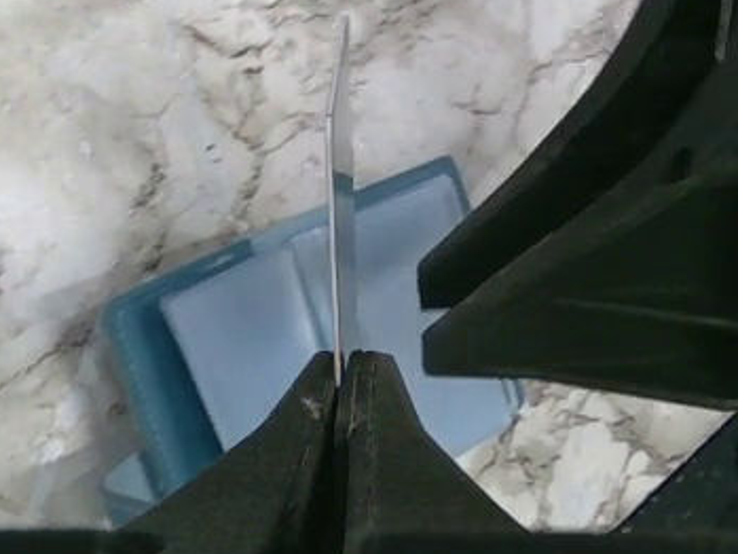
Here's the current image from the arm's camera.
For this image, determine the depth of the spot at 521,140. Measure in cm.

38 cm

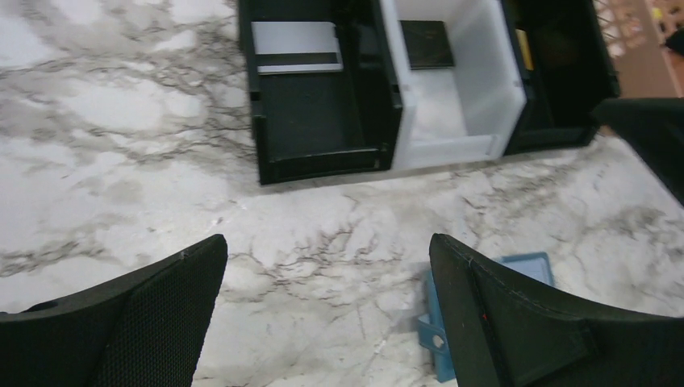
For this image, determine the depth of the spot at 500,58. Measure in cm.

33 cm

